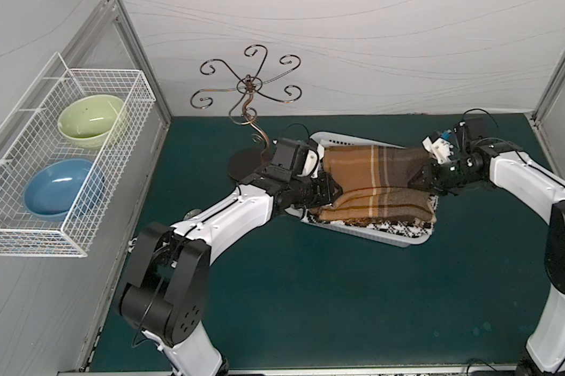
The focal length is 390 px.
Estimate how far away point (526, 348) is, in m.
0.68
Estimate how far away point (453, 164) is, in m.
0.83
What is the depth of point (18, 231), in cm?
54.6
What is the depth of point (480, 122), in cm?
79.7
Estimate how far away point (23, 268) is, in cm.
69.5
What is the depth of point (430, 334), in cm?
82.7
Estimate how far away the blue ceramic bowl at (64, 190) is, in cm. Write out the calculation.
Opposite edges: (24, 190), (104, 190)
Actual size ≈ 13.5 cm
Apparent size = 104 − 24 = 80 px
Depth = focal length × actual size ÷ apparent size = 390 × 13.5 ÷ 80 = 65.8 cm
